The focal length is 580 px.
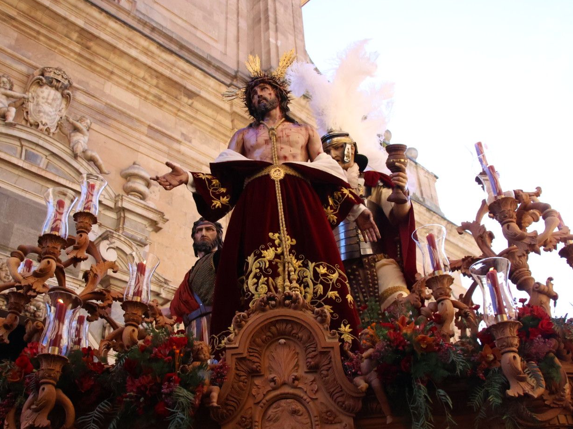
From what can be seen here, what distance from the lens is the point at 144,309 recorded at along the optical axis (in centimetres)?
315

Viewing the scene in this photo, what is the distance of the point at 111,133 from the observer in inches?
329

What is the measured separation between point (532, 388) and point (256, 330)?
1214 millimetres

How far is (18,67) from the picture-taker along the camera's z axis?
25.2 feet

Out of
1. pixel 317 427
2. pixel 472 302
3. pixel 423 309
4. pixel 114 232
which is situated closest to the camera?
pixel 317 427

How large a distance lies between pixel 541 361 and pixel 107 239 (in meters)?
5.68

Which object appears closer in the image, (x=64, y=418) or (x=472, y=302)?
(x=64, y=418)

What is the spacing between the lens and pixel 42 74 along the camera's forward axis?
304 inches

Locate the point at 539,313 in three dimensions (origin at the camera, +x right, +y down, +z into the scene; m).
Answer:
(1.20, 0.47, 2.78)

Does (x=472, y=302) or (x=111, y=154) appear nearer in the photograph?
(x=472, y=302)

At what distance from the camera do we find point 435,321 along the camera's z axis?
2.83 meters

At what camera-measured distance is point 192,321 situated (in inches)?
179

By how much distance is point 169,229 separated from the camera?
27.3ft

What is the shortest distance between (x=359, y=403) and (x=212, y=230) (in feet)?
9.57

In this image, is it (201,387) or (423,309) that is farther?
(423,309)

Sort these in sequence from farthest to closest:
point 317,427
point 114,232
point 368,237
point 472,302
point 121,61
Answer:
point 121,61 > point 114,232 > point 368,237 > point 472,302 > point 317,427

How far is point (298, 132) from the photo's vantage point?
4259 mm

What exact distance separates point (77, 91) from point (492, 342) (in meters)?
7.28

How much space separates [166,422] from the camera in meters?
2.62

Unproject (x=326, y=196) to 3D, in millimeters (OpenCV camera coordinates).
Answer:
(282, -125, 4072)

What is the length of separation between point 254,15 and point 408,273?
33.1 ft

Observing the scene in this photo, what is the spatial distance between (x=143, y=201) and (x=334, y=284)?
5105 millimetres

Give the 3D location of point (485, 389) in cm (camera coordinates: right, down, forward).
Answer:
(84, 74, 246)
